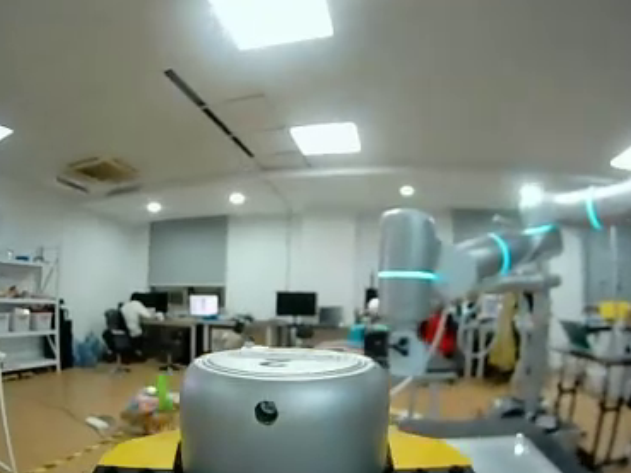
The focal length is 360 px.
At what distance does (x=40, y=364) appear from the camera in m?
3.36

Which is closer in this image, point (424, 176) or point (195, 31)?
point (195, 31)

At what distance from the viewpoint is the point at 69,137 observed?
2913 millimetres

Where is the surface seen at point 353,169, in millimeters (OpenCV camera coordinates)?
(435, -771, 4123)

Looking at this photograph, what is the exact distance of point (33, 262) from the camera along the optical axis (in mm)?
3631

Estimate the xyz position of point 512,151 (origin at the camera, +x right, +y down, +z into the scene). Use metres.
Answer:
(2.105, -0.963, 3.418)

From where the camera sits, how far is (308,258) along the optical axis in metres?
5.09

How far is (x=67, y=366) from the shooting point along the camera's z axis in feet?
12.75

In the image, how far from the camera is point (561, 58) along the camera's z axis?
6.197 feet

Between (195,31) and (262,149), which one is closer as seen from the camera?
(195,31)

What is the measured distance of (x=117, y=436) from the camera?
208.6 centimetres

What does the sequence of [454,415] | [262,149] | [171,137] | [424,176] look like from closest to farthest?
1. [454,415]
2. [171,137]
3. [262,149]
4. [424,176]

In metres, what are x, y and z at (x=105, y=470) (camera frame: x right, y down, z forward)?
(-0.050, 0.055, 0.062)

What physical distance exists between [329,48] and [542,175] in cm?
327.2

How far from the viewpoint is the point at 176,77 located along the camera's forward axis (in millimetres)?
2351

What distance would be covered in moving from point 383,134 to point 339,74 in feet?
3.41

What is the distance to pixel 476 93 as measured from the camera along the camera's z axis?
253.7 cm

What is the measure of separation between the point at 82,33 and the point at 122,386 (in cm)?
357.4

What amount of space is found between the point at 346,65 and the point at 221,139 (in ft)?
5.13

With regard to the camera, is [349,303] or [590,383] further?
[349,303]

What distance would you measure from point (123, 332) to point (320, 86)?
4171 mm

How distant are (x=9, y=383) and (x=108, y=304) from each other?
7.416 ft

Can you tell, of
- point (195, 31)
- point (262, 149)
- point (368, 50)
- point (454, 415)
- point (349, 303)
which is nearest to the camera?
point (195, 31)
